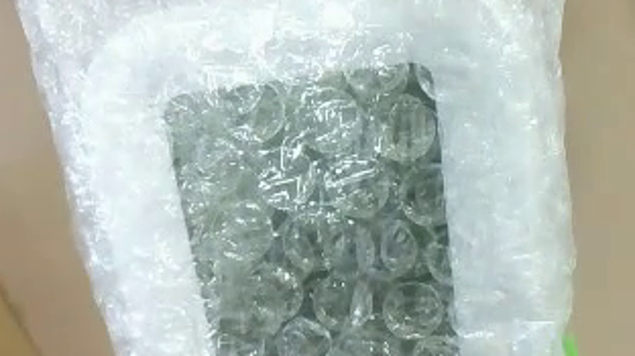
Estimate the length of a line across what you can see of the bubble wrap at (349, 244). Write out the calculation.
Physical size ~ 7.4 cm
Opposite edges: (82, 248), (571, 242)
Apparent size = sqrt((571 - 82)**2 + (248 - 242)**2) = 489 px
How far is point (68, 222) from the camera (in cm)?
51.2
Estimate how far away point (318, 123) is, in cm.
10.1
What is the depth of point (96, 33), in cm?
9.8
